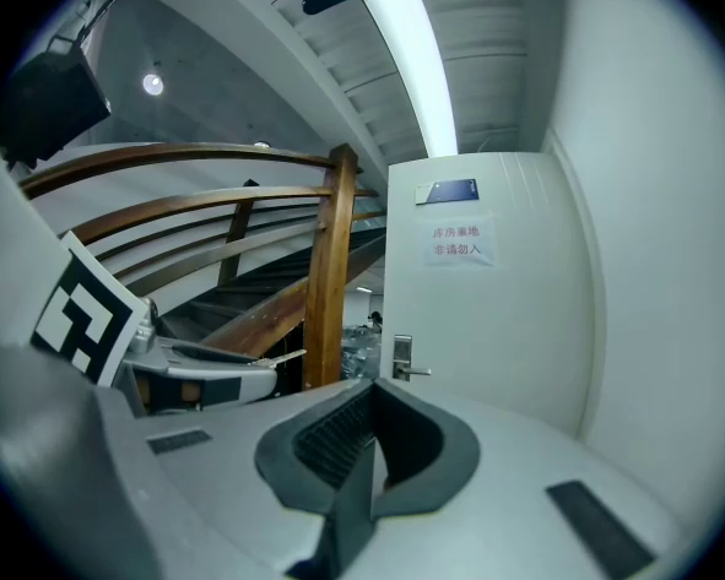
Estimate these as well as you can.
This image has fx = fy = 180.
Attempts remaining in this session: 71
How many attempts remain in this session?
There are 71 attempts remaining in this session.
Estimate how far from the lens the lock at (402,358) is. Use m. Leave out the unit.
0.695
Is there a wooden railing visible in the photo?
Yes, a brown wooden railing is visible beside the staircase.
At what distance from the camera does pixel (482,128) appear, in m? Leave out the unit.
0.882
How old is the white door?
The age of the white door cannot be determined from the photo.
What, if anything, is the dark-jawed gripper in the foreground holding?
The gripper in the foreground does not appear to be holding anything.
